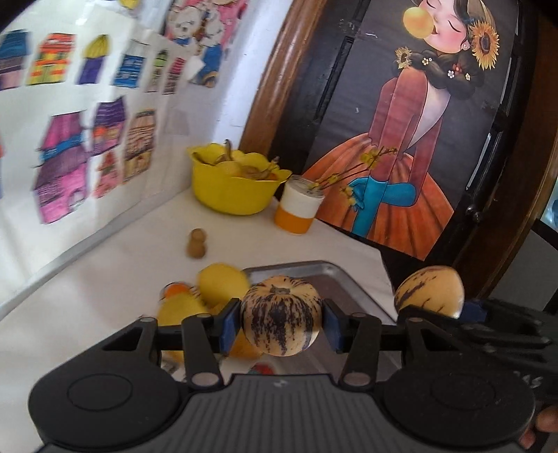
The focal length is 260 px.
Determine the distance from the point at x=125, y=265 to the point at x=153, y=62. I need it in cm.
26.3 centimeters
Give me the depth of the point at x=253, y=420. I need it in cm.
4.5 centimeters
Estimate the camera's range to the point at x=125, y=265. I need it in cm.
28.6 centimeters
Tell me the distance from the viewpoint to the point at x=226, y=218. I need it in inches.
19.2 inches
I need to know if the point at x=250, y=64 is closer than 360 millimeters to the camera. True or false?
false
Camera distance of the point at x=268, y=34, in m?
0.466 meters
